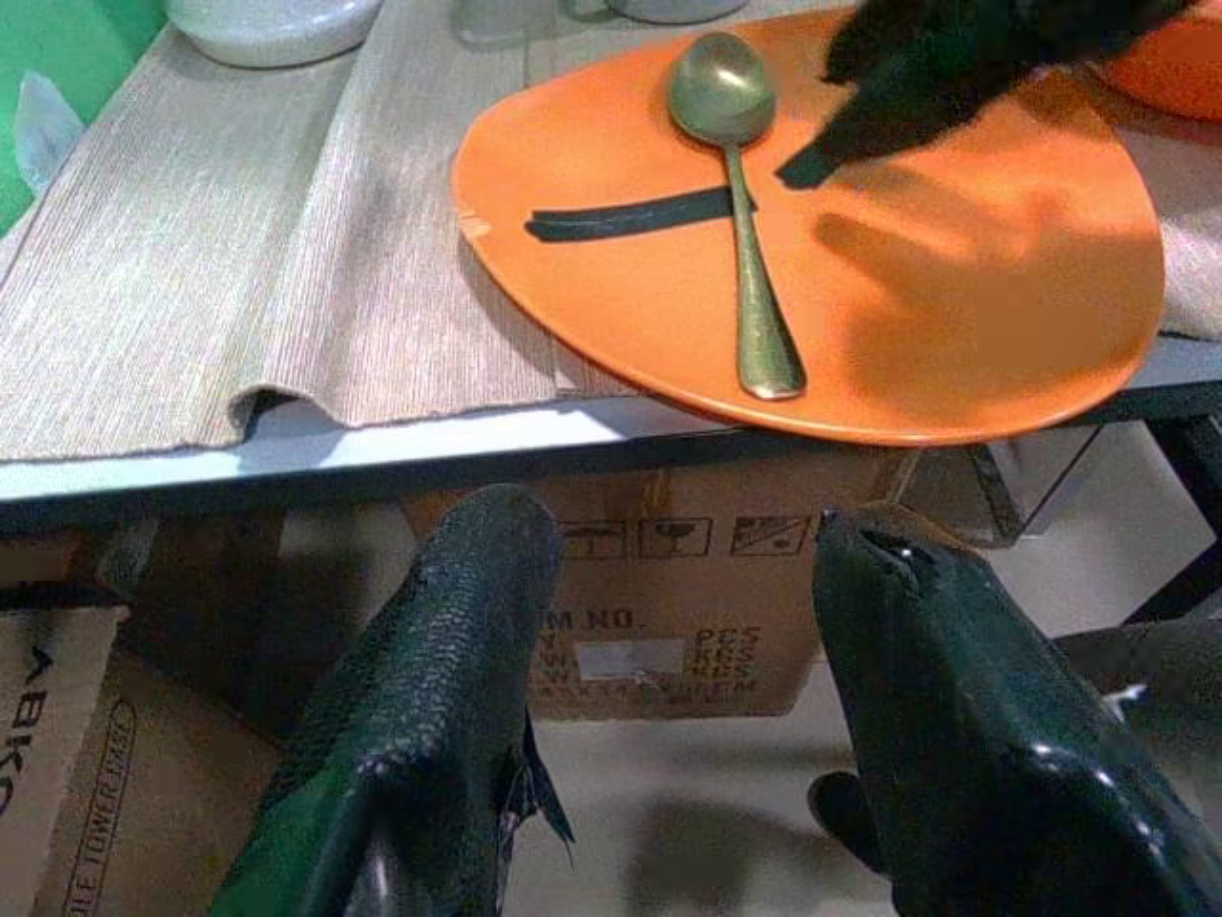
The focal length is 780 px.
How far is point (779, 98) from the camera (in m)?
0.290
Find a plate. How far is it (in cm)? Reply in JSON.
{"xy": [953, 268], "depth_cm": 24.6}
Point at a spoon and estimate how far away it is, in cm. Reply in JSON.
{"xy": [747, 247], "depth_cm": 25.0}
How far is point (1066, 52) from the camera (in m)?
0.163
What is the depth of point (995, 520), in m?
0.950
